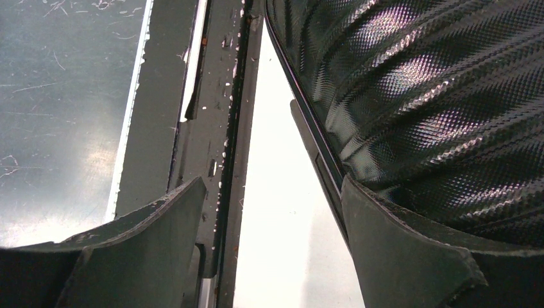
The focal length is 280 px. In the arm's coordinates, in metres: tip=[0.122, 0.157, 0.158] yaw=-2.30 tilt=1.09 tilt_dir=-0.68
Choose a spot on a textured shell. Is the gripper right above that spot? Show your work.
Textured shell: at (423, 90)
Going straight down, the gripper lands at: (285, 197)
Offset right in the image ≈ 0.057 m
Offset up in the image ≈ 0.027 m
Image right, in the arm's axes = (cos(yaw), sin(yaw)) = (cos(-2.30), sin(-2.30)) = (-0.666, -0.746)
Image up, in the arm's axes = (-sin(yaw), cos(yaw)) = (0.746, -0.666)
Move = offset right * image right + offset up * image up = 0.057 * (-0.666, -0.746) + 0.027 * (0.746, -0.666) = (-0.018, -0.061) m
Goal = tip + move = (0.122, 0.157) + (-0.018, -0.061) = (0.104, 0.096) m
Distance to move = sqrt((-0.018)^2 + (-0.061)^2) = 0.064 m
Lined up (within 0.02 m)? 0.064 >= 0.02, so no
